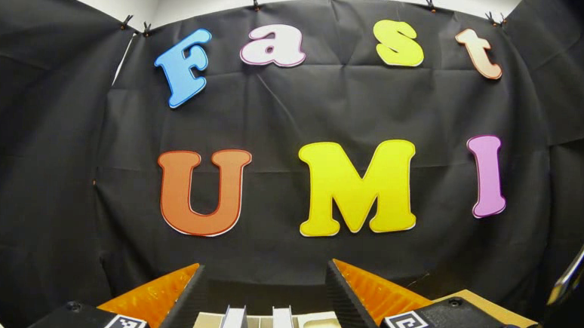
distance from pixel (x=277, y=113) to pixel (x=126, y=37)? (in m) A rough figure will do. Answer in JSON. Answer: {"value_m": 0.80}
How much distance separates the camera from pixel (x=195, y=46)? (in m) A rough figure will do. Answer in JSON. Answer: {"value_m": 0.71}
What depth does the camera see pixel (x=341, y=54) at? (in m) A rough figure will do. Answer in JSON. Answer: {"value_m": 0.67}
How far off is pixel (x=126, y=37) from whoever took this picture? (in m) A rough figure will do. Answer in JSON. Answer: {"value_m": 0.70}
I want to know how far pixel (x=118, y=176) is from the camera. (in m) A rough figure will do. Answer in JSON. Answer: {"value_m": 0.62}
